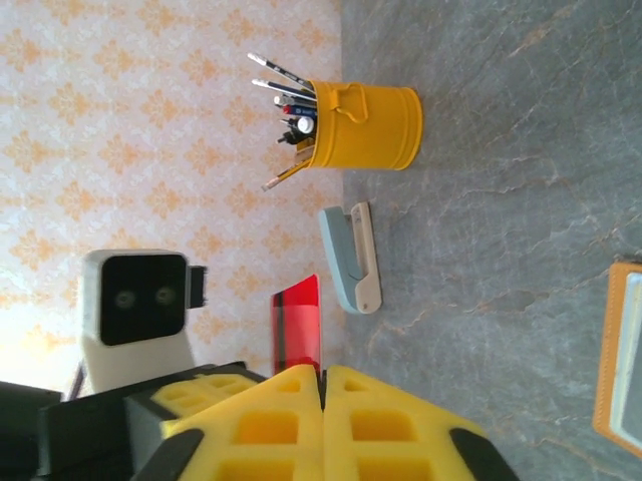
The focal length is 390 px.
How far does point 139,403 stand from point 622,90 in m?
0.29

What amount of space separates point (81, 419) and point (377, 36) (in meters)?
0.51

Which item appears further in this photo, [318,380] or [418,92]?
[418,92]

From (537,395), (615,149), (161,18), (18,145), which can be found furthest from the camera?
(161,18)

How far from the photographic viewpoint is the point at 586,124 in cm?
23.8

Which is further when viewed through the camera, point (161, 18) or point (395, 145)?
point (161, 18)

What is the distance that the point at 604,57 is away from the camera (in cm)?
22.7

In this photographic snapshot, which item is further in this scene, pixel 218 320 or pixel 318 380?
pixel 218 320

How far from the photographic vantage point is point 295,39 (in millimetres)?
660

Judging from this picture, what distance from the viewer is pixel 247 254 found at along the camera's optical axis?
654mm

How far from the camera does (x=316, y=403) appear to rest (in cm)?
7.2

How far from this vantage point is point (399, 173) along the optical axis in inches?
18.17

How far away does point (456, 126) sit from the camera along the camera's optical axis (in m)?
0.36

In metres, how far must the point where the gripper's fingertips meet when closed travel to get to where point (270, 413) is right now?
0.03

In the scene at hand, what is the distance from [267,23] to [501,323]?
59.0cm

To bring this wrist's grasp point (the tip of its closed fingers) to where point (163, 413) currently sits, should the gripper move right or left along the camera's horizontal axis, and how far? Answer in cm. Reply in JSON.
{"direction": "left", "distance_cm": 5.8}

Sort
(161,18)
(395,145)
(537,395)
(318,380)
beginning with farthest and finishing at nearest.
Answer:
(161,18)
(395,145)
(537,395)
(318,380)

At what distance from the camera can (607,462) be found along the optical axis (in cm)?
23.5

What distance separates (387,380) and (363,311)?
0.10m

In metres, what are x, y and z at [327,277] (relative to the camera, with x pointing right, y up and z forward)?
(0.004, -0.070, 0.692)

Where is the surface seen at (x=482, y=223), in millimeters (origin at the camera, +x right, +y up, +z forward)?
(133, 11, 331)

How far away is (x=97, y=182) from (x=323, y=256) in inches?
14.68

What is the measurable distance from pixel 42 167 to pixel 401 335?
21.90 inches

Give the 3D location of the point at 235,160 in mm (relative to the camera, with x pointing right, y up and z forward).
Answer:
(-147, 125, 643)

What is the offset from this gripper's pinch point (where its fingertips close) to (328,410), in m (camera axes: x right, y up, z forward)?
(0.000, 0.005, -0.024)

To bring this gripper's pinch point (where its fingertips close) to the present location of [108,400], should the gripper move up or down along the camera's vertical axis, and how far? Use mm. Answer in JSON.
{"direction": "down", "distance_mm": 32}

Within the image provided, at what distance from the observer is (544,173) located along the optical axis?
269mm
